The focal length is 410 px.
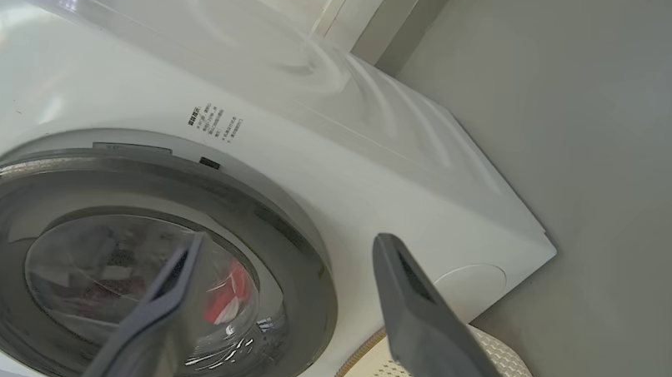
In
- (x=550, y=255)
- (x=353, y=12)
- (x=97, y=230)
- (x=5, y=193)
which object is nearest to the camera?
(x=5, y=193)

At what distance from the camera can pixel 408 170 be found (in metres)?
0.451

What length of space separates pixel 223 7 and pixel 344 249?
0.355 m

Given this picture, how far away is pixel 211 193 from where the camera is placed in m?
0.365

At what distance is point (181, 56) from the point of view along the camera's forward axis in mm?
359

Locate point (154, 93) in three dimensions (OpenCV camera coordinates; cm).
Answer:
(-16.5, -8.7, 35.0)

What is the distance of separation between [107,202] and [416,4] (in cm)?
93.4

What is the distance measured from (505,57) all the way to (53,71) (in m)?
0.761

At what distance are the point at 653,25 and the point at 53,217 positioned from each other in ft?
2.529

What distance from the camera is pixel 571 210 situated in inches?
22.85

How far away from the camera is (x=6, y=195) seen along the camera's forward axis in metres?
0.347

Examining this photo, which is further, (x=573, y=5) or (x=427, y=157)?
(x=573, y=5)

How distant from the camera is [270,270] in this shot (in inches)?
17.95

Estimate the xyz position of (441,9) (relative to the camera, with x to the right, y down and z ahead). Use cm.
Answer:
(26.5, -45.9, 106.9)

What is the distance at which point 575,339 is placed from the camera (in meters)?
0.516

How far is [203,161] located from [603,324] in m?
0.476

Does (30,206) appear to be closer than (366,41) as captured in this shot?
Yes

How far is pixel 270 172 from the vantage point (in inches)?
16.36

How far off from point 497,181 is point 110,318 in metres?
0.579

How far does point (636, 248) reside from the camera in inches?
19.47

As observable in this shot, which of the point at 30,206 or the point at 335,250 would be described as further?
the point at 335,250

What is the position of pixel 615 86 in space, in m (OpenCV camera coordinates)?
(0.372, -0.137, 0.588)

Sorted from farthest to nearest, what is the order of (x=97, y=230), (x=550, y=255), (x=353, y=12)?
(x=353, y=12)
(x=550, y=255)
(x=97, y=230)
